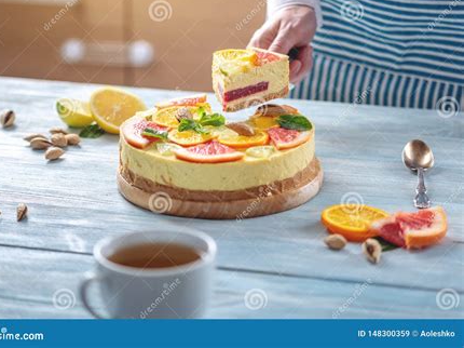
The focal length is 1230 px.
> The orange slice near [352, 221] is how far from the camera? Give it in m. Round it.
Approximately 1.21 metres.
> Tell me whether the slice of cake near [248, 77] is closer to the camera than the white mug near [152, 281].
No.
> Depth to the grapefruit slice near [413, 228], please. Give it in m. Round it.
It's roughly 1.19 metres from the lens.
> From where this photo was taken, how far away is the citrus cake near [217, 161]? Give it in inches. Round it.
Maybe 49 inches.
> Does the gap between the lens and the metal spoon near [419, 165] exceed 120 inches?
No.
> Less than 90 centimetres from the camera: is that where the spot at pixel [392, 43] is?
No.
